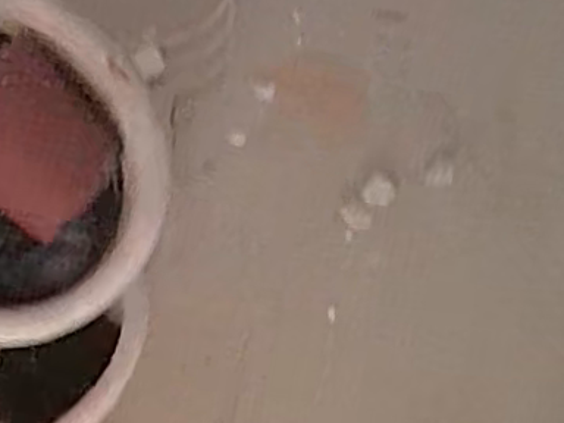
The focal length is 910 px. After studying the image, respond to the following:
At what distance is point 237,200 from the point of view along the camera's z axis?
0.994 meters

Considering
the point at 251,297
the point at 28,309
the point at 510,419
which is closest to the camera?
the point at 28,309

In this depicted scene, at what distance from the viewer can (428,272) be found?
964mm

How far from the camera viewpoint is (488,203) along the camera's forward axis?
977 millimetres

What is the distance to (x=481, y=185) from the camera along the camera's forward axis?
0.982 m

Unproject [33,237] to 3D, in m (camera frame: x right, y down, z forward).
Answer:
(-0.174, 0.018, 0.641)

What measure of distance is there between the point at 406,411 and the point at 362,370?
6.3cm

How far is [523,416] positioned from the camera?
87.4 centimetres

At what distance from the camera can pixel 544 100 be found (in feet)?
3.322

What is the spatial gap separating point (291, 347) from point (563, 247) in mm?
305

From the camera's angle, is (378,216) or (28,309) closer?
(28,309)

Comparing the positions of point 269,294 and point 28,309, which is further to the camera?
point 269,294

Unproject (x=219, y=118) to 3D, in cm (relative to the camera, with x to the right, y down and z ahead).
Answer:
(-6.8, -10.2, 101.4)

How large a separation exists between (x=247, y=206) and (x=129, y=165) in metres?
0.355

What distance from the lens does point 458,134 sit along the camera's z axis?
0.995 m

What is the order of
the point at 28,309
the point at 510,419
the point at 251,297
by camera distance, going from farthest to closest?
the point at 251,297 > the point at 510,419 > the point at 28,309

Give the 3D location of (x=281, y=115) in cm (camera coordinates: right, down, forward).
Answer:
(-0.1, -10.6, 102.1)

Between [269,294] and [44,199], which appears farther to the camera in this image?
[269,294]

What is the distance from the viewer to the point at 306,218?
3.256ft

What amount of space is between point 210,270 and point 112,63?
1.227 feet

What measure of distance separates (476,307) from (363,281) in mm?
122

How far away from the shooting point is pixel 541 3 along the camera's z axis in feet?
3.537

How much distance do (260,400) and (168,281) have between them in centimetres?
16.3
